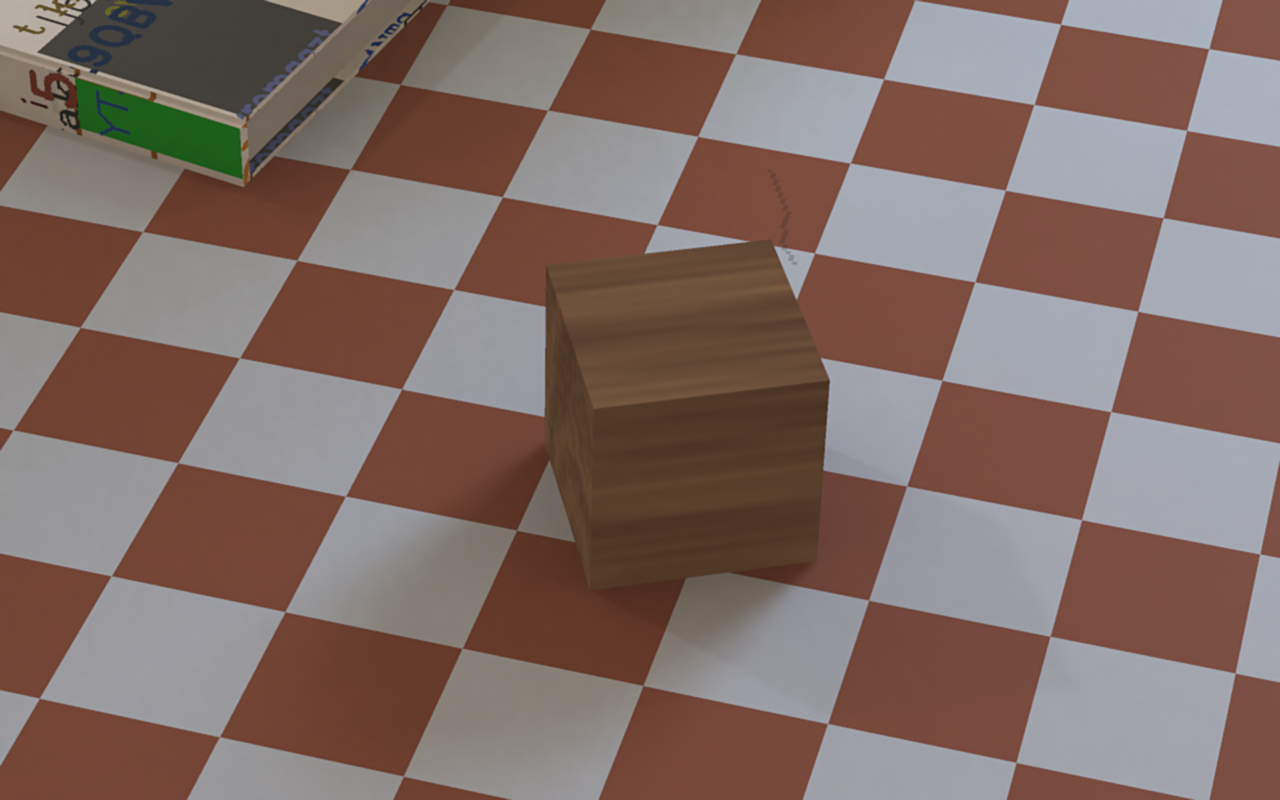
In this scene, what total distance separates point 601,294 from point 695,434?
0.083 ft

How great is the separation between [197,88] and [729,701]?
14.4 centimetres

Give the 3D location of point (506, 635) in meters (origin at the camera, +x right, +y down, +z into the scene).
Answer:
(-0.017, 0.031, 0.464)

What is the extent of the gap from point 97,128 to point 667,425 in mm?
135

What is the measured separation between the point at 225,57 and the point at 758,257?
11.1 cm

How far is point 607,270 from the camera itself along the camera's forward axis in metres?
0.47

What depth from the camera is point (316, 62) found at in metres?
0.56

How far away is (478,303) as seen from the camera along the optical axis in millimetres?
519

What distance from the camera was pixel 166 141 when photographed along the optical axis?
54.2 centimetres

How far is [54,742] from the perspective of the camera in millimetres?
446

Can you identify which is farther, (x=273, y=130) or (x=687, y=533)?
(x=273, y=130)

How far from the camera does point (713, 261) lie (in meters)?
0.48

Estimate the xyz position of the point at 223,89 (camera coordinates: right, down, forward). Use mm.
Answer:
(-64, -47, 540)

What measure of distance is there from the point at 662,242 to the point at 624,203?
11mm

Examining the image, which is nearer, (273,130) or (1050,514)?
(1050,514)

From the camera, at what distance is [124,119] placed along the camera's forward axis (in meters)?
0.54

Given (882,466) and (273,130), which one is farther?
(273,130)

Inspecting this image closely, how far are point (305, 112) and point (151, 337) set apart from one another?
2.34 inches

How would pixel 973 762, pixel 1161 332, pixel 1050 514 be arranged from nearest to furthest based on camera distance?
pixel 973 762, pixel 1050 514, pixel 1161 332

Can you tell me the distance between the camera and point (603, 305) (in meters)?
0.47

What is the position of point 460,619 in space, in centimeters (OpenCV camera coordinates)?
(-2.4, 2.9, 46.6)

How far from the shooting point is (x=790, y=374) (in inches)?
18.01

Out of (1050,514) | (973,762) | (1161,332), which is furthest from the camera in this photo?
(1161,332)
